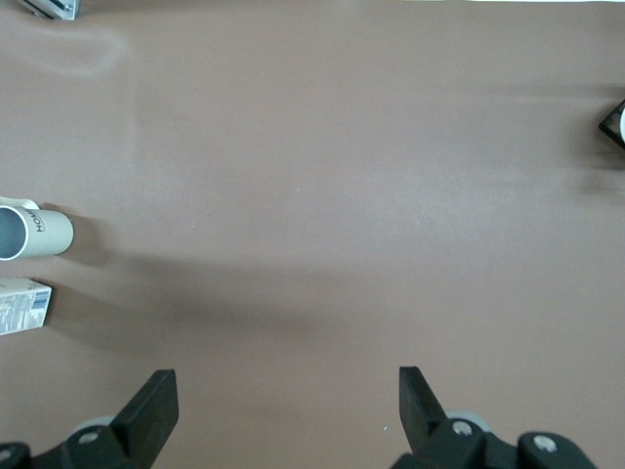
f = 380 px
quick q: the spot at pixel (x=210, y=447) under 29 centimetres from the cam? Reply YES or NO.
NO.
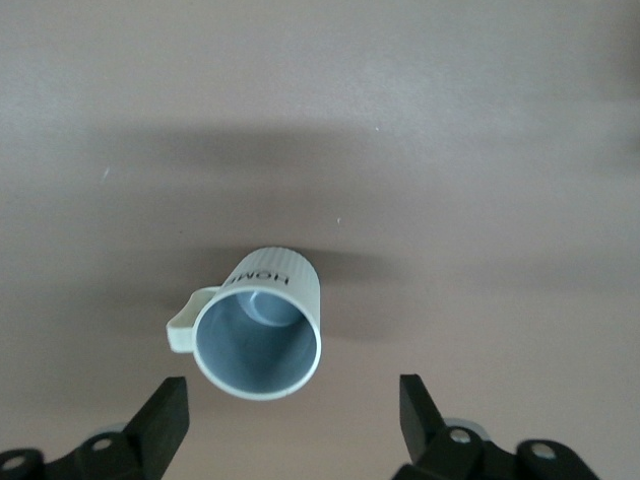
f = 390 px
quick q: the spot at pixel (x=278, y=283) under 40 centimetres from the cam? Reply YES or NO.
YES.
